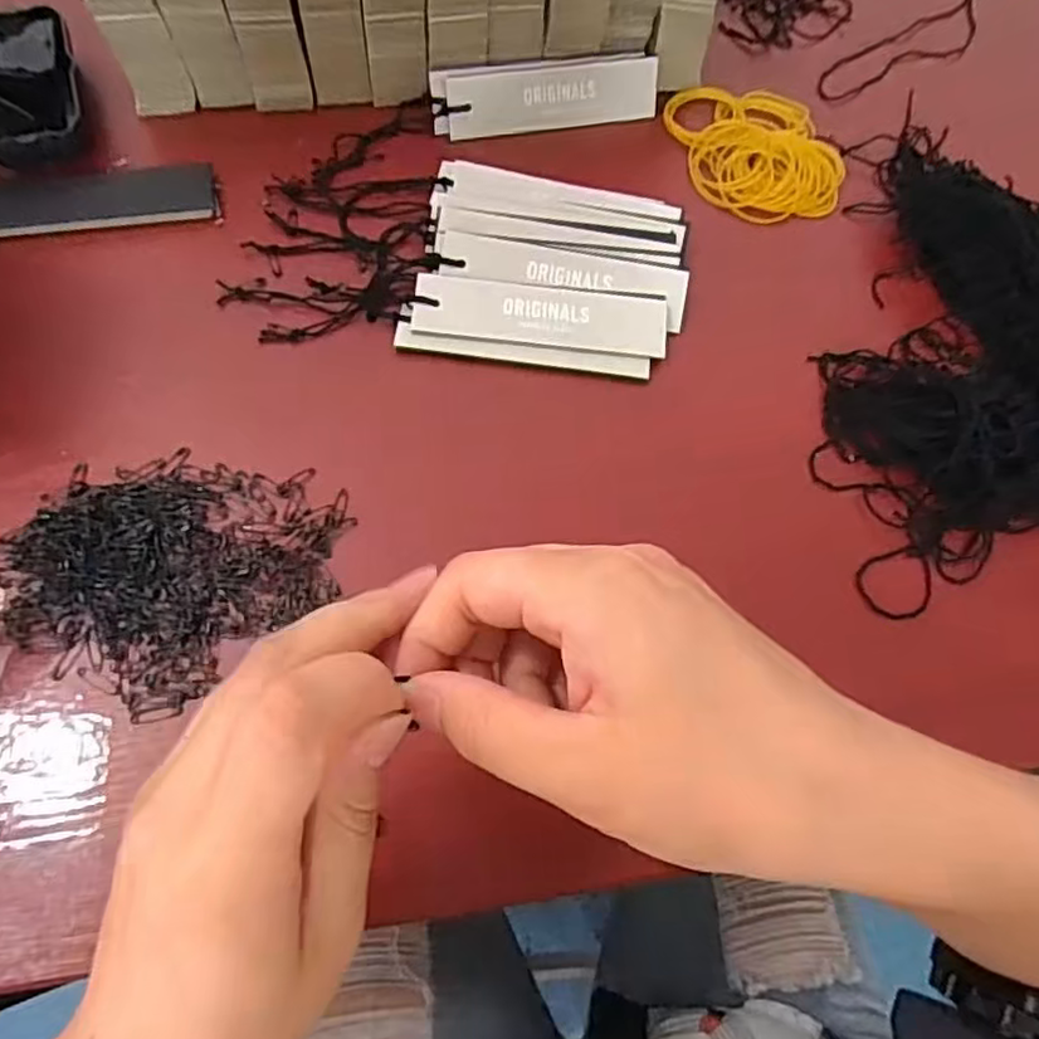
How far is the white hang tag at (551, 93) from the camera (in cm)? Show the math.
Endpoints: (445, 109), (656, 84)
Real size: about 12.4 cm
Size in pixels = sqrt((656 - 445)^2 + (109 - 84)^2) = 212 px
Focal length: about 760 px
Distance from the camera = focal length * real size / size in pixels = 760 * 12.4 / 212 = 44.5 cm
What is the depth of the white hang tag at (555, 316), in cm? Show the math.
Endpoints: (415, 303), (667, 332)
Real size: about 12.7 cm
Size in pixels = sqrt((667 - 415)^2 + (332 - 303)^2) = 254 px
Distance from the camera = focal length * real size / size in pixels = 760 * 12.7 / 254 = 38.0 cm
